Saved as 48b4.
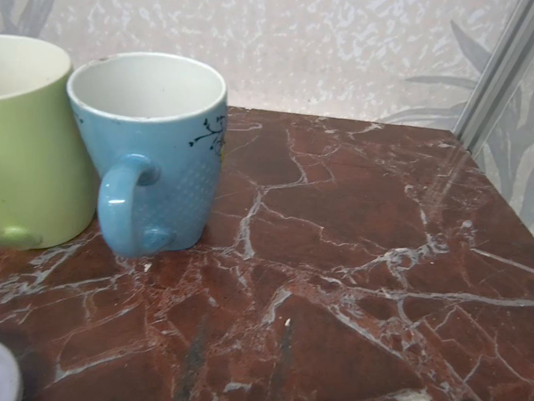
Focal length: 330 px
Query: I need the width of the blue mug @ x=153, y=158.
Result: 2.7 inches
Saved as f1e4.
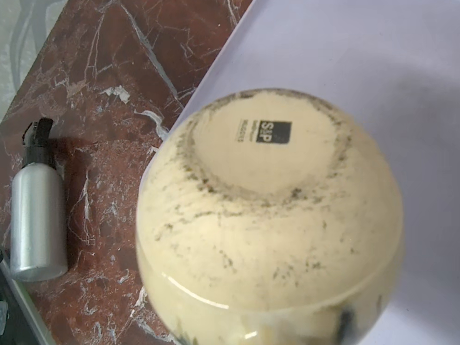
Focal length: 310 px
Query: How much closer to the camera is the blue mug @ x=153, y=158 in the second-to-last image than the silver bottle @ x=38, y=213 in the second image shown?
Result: 6.2 inches
